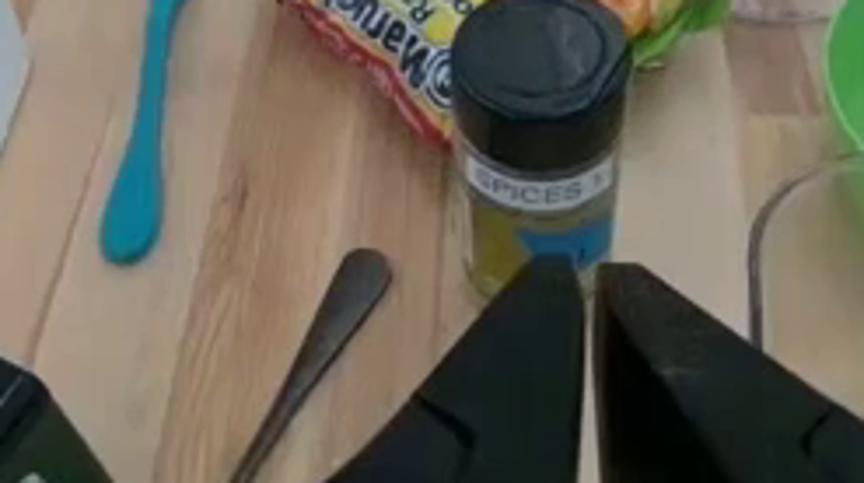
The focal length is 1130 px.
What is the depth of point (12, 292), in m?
0.36
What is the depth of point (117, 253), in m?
0.36
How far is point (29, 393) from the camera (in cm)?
24.8
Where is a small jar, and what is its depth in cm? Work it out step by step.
Location: (540, 50)
Opposite edges: (455, 145), (615, 135)
Apparent size = sqrt((615 - 455)^2 + (145 - 135)^2) = 160 px
Real size: about 4.0 cm
Distance from the camera = focal length * real size / apparent size = 1130 * 4.0 / 160 = 28.2 cm
